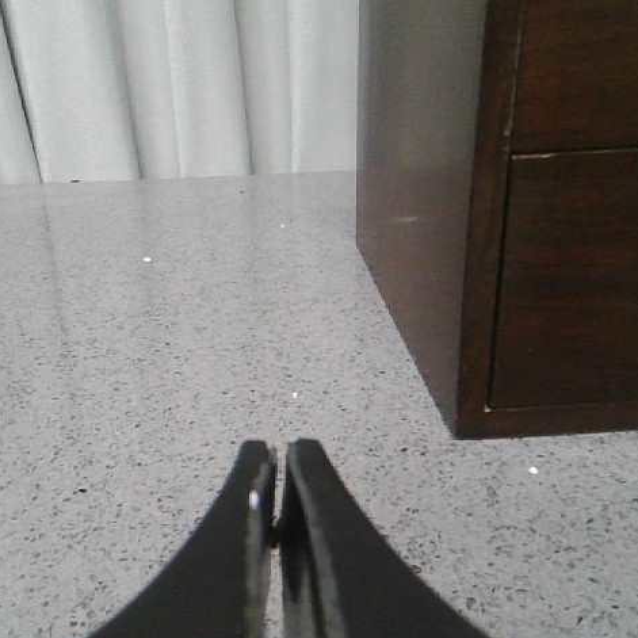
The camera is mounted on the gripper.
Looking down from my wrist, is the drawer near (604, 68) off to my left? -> No
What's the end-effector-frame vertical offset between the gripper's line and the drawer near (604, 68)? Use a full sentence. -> On the wrist cam picture, the drawer near (604, 68) is away from where the fingers aim, vertically, by 2.6 inches up.
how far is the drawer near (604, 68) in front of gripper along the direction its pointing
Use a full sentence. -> For the fingertips to be even with the drawer near (604, 68), the arm must advance 5.2 inches.
